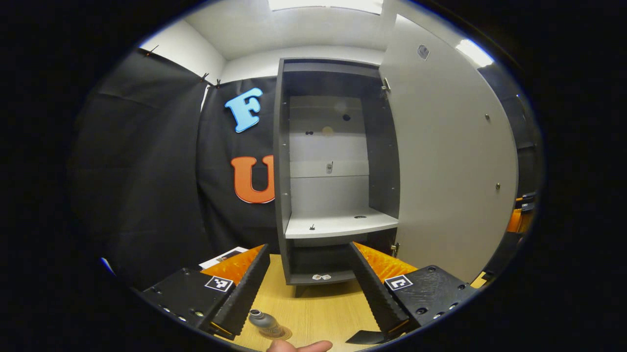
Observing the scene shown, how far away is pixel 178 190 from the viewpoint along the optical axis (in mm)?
579

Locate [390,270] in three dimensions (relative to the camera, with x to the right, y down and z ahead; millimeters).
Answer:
(56, 75, 84)

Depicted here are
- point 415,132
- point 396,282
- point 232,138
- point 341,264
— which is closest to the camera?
point 396,282

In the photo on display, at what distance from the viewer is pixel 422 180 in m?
0.297

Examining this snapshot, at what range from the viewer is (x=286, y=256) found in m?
0.344

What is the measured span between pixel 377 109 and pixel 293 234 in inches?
20.72

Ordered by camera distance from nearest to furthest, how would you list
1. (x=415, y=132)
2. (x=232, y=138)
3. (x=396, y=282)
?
(x=396, y=282) → (x=415, y=132) → (x=232, y=138)

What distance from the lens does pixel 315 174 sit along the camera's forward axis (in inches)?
23.35

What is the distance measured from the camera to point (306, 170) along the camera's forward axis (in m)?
0.591

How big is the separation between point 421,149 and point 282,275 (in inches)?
27.61

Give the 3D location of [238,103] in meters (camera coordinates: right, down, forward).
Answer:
(-0.453, -0.516, 0.781)

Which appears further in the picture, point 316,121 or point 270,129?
point 270,129

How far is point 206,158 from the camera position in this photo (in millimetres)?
728

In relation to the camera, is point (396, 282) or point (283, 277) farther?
point (283, 277)

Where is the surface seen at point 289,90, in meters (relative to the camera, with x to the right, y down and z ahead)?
(-0.091, -0.388, 0.520)

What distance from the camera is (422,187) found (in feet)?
0.983

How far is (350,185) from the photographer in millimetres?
599

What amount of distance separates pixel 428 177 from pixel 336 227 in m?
0.267

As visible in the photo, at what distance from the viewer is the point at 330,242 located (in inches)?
23.25

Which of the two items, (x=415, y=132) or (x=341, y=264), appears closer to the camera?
(x=415, y=132)

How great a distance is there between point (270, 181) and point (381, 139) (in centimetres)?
54.7

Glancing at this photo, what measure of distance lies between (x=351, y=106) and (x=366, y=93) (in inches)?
3.92

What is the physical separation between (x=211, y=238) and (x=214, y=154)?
0.564 meters
